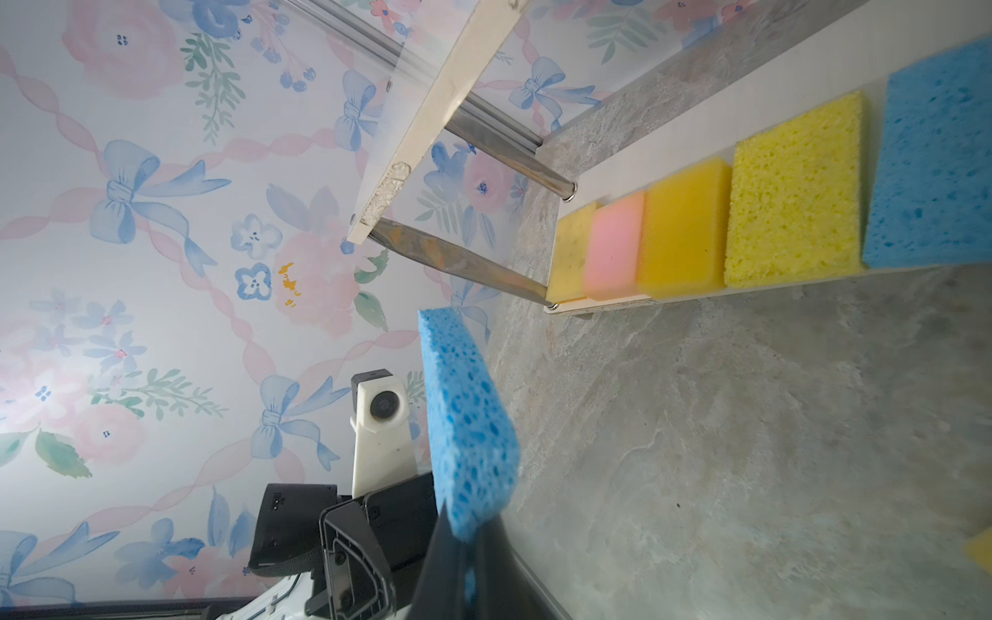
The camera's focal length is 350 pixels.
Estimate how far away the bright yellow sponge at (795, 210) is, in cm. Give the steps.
Actual span ≈ 12.2 cm
Opposite edges: (794, 281), (797, 118)
Apparent span = √((797 - 794)² + (281 - 118)²) = 163 px
Distance from the camera = focal length · actual span / apparent span = 350 · 12.2 / 163 = 26.2 cm
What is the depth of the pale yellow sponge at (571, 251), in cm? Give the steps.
Actual span ≈ 11.9 cm
Opposite edges: (563, 301), (579, 208)
Apparent span = √((579 - 563)² + (301 - 208)²) = 94 px
Distance from the camera = focal length · actual span / apparent span = 350 · 11.9 / 94 = 44.3 cm
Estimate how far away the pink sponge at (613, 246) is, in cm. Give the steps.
Actual span ≈ 10.5 cm
Opposite edges: (609, 299), (617, 200)
Apparent span = √((617 - 609)² + (299 - 200)²) = 99 px
Distance from the camera = focal length · actual span / apparent span = 350 · 10.5 / 99 = 37.1 cm
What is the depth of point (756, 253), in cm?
26.5
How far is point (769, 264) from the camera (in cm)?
25.6
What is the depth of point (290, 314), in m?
0.627
